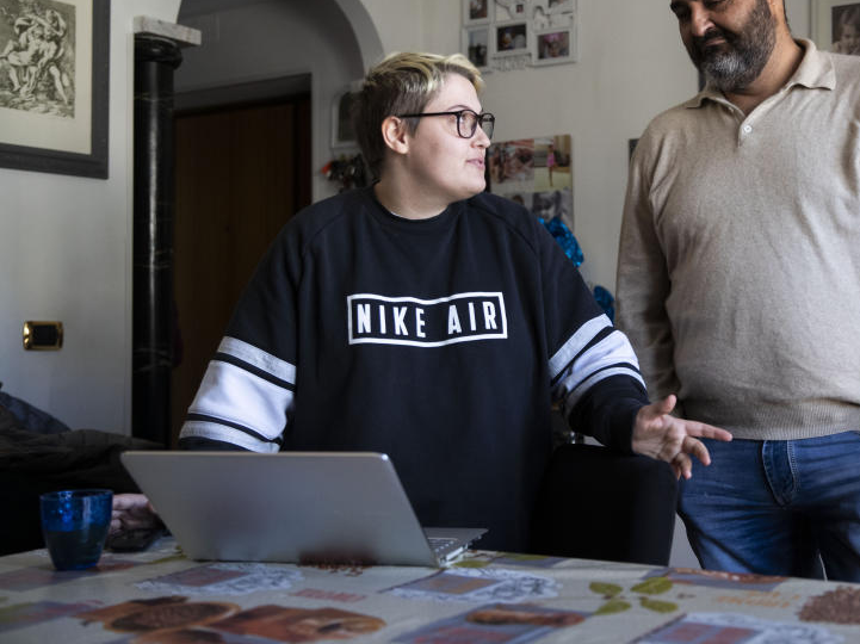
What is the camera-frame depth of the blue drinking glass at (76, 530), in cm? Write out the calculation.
Edges: (76, 490), (76, 571)
True size across the view ≈ 9.4 cm
Size in the image = 571 - 490 = 81 px
Focal length ≈ 1070 px
Depth = focal length * true size / size in the image = 1070 * 9.4 / 81 = 124.2 cm
